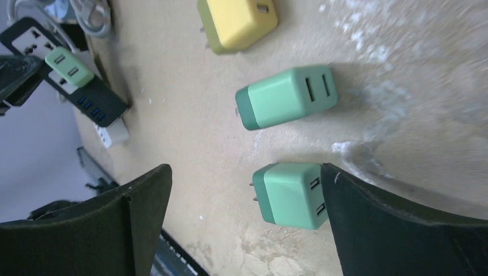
If the green plug at (295,94) started tipping sideways toward the green USB adapter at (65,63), which side of the green plug at (295,94), right or left as the camera sees it, would need a brace?
left
Suppose a robot labels objects in order along a horizontal pass, and the green USB adapter gets a later label than the yellow plug at (237,20). Did it start at the right or left?
right
